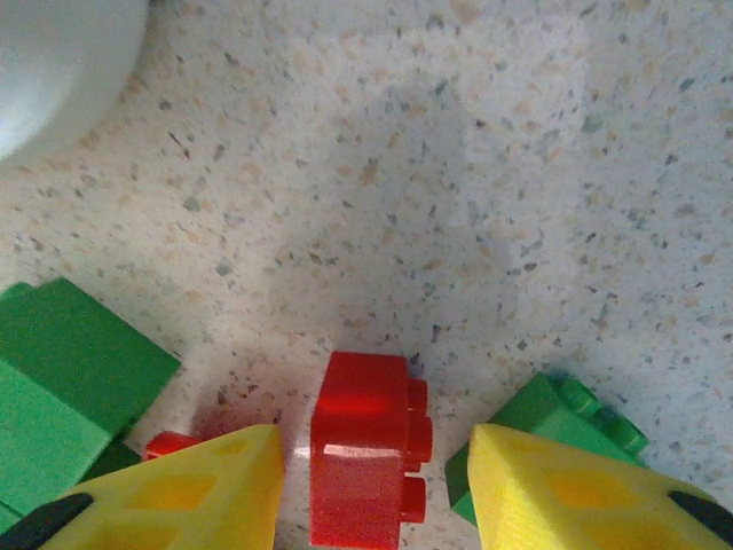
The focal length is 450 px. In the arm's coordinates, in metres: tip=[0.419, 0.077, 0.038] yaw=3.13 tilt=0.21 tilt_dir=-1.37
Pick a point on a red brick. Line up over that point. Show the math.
Red brick: at (364, 441)
Spot straight below the gripper: (374, 446)
Offset right in the image ≈ -0.002 m
Offset up in the image ≈ 0.003 m
Image right, in the arm's axes = (cos(yaw), sin(yaw)) = (cos(3.13), sin(3.13)) = (-1.000, 0.012)
Image up, in the arm's axes = (-sin(yaw), cos(yaw)) = (-0.012, -1.000)
Move = offset right × image right + offset up × image up = -0.002 × (-1.000, 0.012) + 0.003 × (-0.012, -1.000) = (0.002, -0.003) m
Goal = tip + move = (0.419, 0.077) + (0.002, -0.003) = (0.421, 0.074) m
Distance to move = √(0.002² + (-0.003)²) = 0.004 m
Lined up before moving (within 0.02 m)? 0.004 < 0.02, so yes
